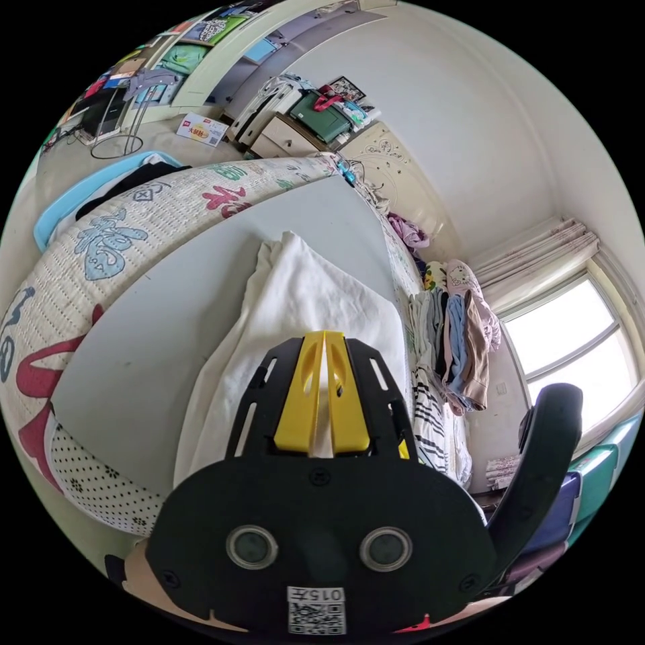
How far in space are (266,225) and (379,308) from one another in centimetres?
22.3

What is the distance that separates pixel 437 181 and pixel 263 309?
94.27 inches

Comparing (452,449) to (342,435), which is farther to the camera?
(452,449)

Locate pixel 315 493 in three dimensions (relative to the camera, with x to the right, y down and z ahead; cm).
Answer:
(-0.3, 4.6, 4.1)

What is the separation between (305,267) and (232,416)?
18.0cm

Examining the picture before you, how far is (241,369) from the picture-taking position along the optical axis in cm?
13.5

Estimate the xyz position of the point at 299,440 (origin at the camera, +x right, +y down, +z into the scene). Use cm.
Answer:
(-1.0, 4.1, 6.1)

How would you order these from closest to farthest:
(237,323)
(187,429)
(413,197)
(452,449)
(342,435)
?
1. (342,435)
2. (187,429)
3. (237,323)
4. (452,449)
5. (413,197)

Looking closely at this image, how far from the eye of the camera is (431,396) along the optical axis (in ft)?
1.675

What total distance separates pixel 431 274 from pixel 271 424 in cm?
189.3

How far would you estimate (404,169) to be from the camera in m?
1.415

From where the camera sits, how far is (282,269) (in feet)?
0.653

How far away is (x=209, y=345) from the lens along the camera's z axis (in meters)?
0.141

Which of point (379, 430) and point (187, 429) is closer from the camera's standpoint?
point (379, 430)

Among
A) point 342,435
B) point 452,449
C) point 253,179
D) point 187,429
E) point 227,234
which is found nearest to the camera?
point 342,435

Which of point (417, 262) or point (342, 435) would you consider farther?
point (417, 262)

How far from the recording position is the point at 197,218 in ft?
0.622

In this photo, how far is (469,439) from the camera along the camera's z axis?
42.44 inches

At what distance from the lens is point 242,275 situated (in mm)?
196

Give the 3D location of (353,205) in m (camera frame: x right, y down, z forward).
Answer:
(0.134, -0.597, 0.803)

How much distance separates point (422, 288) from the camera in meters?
1.380

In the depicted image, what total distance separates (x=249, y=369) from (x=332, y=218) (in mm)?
519
